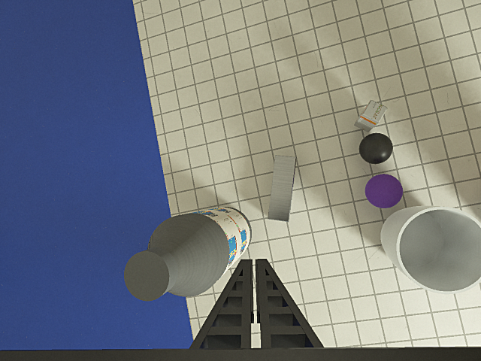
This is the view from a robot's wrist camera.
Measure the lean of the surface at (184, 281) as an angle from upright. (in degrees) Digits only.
26

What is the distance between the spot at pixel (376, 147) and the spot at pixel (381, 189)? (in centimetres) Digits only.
5

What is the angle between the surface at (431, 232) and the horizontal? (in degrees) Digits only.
0

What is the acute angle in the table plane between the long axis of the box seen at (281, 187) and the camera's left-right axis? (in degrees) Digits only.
83

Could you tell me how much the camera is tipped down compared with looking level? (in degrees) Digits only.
79

